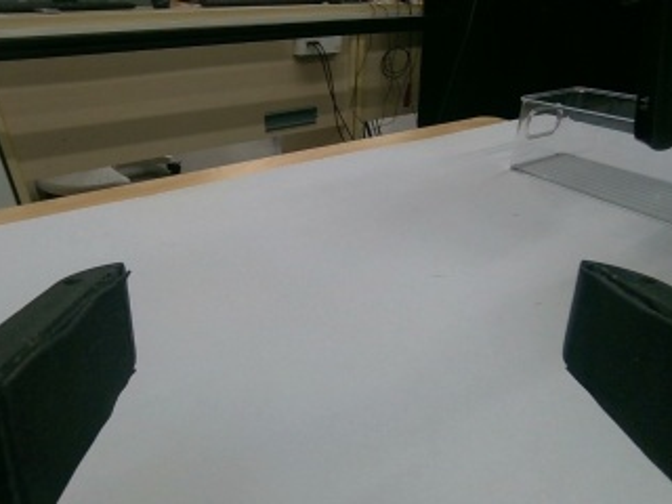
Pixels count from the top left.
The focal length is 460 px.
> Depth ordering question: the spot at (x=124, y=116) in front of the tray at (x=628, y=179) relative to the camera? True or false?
false
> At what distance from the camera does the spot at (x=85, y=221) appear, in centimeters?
around 36.5 centimeters
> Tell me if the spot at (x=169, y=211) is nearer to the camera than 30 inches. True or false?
true
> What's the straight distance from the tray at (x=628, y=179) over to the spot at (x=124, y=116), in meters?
around 1.318 meters
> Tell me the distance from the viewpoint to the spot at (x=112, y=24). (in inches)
around 46.5 inches
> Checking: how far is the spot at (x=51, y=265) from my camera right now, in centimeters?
around 30.5 centimeters
